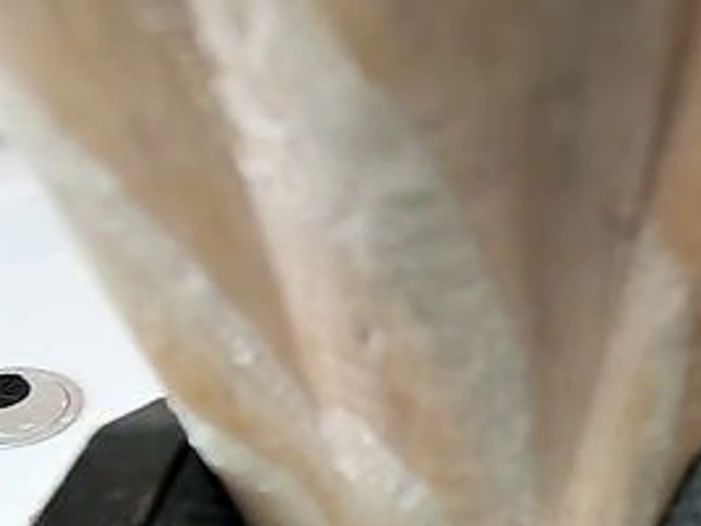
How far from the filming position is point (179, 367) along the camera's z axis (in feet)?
0.204

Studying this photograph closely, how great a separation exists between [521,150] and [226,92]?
18 millimetres

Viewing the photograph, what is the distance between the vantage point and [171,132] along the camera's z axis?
52mm

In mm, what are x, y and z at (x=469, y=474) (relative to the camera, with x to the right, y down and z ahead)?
(10, 17, 63)

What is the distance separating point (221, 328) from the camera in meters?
0.060

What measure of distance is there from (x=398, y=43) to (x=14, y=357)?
40.4 centimetres

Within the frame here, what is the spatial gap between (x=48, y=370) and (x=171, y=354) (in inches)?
14.53

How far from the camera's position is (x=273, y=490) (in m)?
0.071

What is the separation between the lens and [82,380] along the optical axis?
1.306 ft

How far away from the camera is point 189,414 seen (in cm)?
6.6

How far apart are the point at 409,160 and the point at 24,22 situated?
23mm

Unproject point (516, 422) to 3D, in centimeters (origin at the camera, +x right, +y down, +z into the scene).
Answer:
(1.3, 1.3, 6.0)

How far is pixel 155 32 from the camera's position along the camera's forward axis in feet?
0.160

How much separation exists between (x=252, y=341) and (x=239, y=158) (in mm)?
15

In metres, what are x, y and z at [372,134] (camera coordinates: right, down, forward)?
(0.001, -0.008, 0.049)

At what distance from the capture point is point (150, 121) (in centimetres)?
5.2

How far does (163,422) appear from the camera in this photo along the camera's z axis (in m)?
0.075
